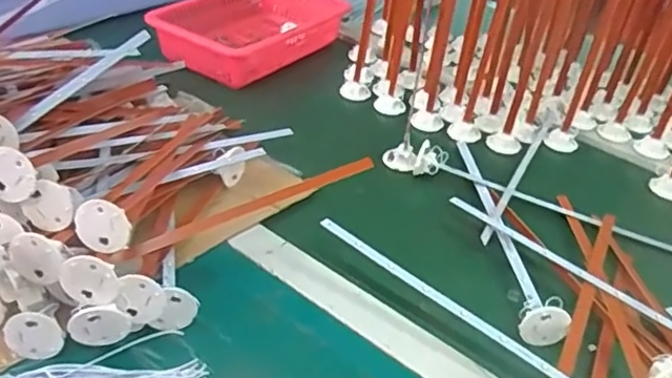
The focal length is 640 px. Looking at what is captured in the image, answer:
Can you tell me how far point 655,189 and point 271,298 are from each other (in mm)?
461

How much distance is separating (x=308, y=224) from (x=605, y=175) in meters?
0.36

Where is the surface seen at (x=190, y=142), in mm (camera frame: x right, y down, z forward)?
(-146, -47, 644)

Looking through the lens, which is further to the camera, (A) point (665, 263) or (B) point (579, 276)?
(A) point (665, 263)

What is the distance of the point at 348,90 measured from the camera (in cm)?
83.0

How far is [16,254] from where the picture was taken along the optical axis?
433mm

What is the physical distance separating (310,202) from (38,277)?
0.913 ft

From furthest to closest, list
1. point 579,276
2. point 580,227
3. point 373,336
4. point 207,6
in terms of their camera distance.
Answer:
point 207,6
point 580,227
point 579,276
point 373,336

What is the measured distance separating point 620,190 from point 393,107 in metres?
0.28

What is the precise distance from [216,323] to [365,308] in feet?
0.39

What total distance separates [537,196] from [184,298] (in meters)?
0.38

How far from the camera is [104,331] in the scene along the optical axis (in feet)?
1.42

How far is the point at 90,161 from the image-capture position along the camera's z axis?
1.909 feet

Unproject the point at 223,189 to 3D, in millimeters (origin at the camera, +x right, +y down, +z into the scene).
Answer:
(-110, 1, 624)

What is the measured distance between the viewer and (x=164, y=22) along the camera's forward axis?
2.786 ft

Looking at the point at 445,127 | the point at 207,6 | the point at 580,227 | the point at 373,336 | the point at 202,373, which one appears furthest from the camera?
the point at 207,6

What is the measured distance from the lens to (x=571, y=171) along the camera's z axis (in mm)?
729

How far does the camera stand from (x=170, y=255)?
20.41 inches

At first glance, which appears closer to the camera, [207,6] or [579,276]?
[579,276]

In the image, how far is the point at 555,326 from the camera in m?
0.50

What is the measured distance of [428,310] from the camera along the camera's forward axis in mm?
524

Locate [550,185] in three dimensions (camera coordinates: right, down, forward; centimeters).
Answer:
(23.1, -0.4, 69.3)

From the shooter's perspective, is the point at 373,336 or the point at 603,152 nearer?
the point at 373,336
